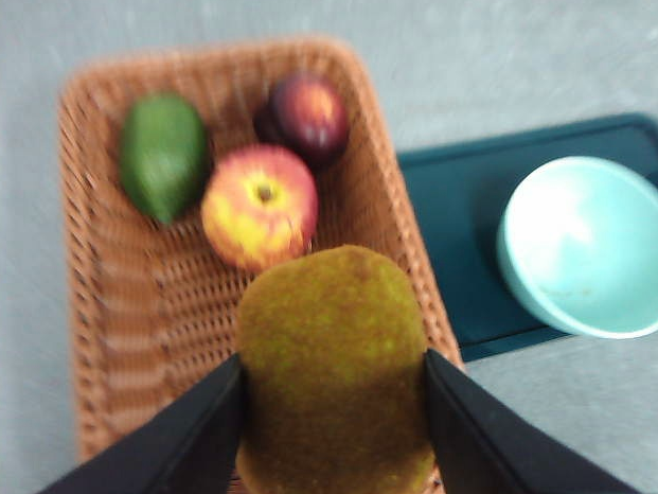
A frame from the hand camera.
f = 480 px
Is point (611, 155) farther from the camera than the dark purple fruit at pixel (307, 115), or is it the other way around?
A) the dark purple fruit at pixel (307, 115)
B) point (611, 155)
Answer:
B
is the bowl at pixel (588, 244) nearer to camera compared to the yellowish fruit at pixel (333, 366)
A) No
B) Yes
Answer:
A
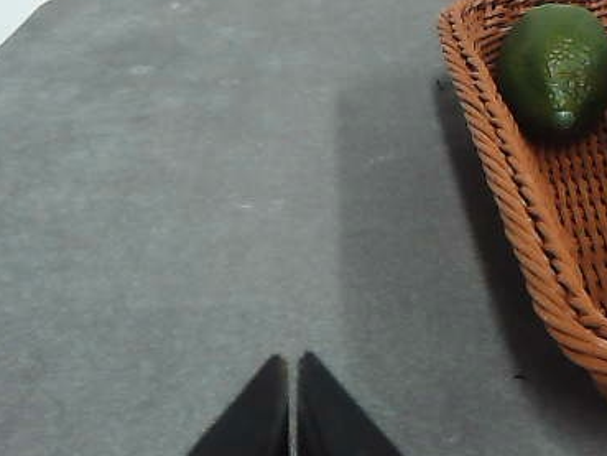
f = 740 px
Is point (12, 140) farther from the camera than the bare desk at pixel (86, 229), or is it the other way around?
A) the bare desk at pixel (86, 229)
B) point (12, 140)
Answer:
B
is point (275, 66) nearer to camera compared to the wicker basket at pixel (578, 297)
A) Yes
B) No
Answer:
B
